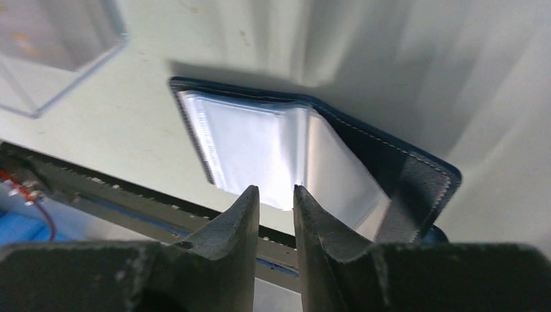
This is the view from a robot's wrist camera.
<question>From the camera, how far is the point at (164, 147)? No need to be exact. Reply in plain English.</question>
<answer>The distance between the lens and the point at (164, 147) is 23 cm.</answer>
<question>The point at (284, 289) or the point at (223, 7): which one is nearer the camera? Reply in plain English.</question>
<answer>Between the point at (223, 7) and the point at (284, 289), the nearer to the camera turns out to be the point at (223, 7).</answer>
<question>i need the depth for the point at (225, 63)
No need to be exact. Reply in plain English.</question>
<answer>The point at (225, 63) sits 15 cm from the camera.</answer>
<question>What is the distance between the camera and the point at (465, 85)? No need to be exact. Reply in plain English.</question>
<answer>The camera depth at the point at (465, 85) is 12 cm.</answer>
<question>What distance separates the point at (288, 131) from the camera? No need to be exact. Reply in plain English.</question>
<answer>The point at (288, 131) appears at a camera distance of 15 cm.</answer>
